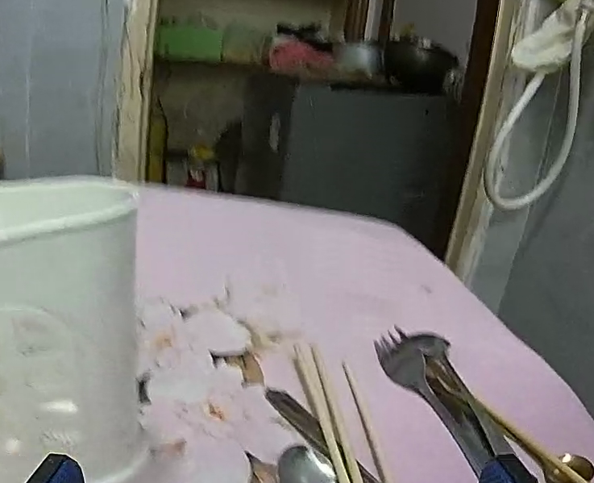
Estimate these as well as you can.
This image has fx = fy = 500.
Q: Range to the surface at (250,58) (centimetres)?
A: About 200.2 cm.
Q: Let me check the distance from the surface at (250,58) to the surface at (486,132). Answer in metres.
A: About 1.297 m.
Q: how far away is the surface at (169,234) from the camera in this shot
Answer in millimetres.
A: About 457 mm.
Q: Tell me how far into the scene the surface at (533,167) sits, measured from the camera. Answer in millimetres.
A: About 989 mm.
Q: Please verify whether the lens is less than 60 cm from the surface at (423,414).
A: Yes.
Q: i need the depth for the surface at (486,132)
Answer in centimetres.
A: About 98.1 cm.
